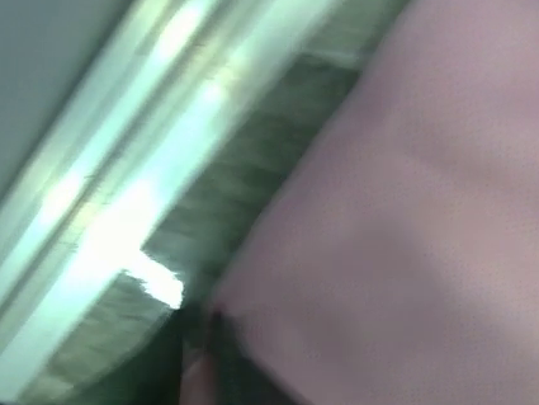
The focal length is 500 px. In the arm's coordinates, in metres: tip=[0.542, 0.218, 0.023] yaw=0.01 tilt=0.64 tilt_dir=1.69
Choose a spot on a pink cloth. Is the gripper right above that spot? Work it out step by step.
Pink cloth: at (433, 272)
Spot straight below the gripper: (199, 322)
Offset right in the image ≈ 0.063 m
Offset up in the image ≈ 0.020 m
Image right, in the arm's axes = (cos(yaw), sin(yaw)) = (cos(0.01), sin(0.01)) = (1.000, 0.010)
Image up, in the arm's axes = (-sin(yaw), cos(yaw)) = (-0.010, 1.000)
Move = offset right × image right + offset up × image up = 0.063 × (1.000, 0.010) + 0.020 × (-0.010, 1.000) = (0.063, 0.021) m
New position = tip + move = (0.542, 0.218) + (0.063, 0.021) = (0.605, 0.239) m
Distance to move = √(0.063² + 0.021²) = 0.066 m
Lined up (within 0.02 m)? 0.066 ≥ 0.02, so no
